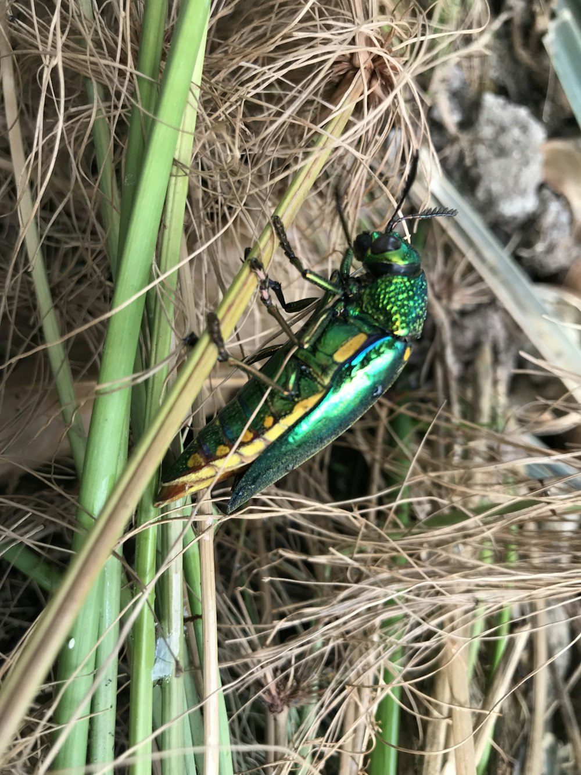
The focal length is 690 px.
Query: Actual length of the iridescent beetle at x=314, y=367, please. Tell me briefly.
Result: close to 0.052 meters
